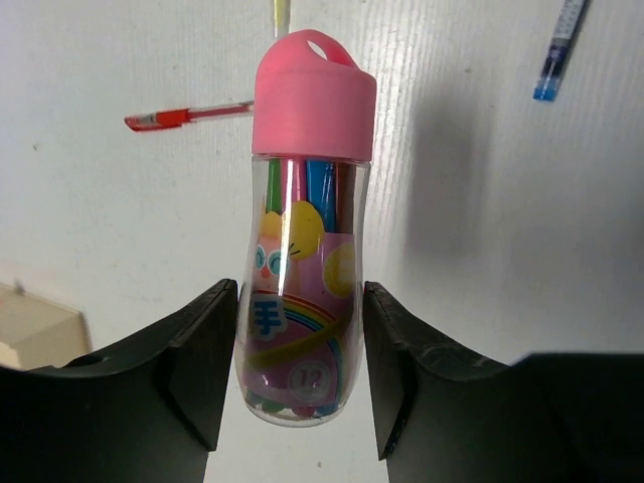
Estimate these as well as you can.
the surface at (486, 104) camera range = 0.214 m
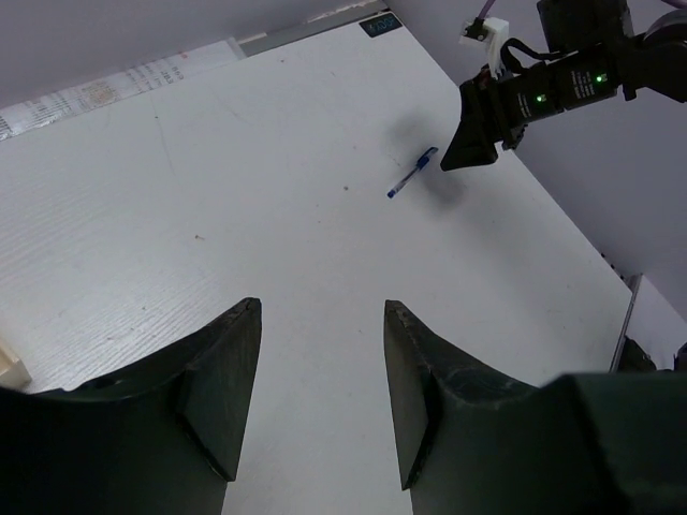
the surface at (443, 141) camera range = 0.685 m
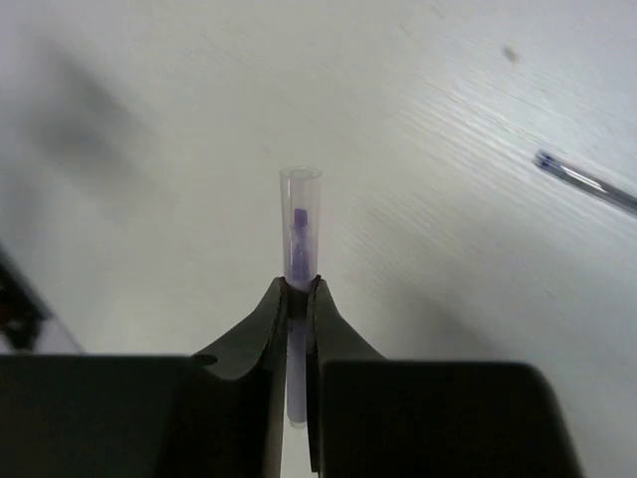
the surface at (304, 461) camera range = 0.335 m
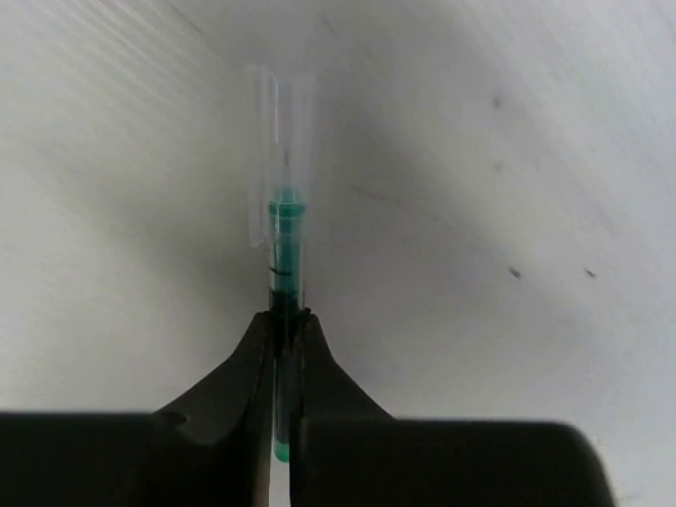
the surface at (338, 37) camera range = 0.110 m
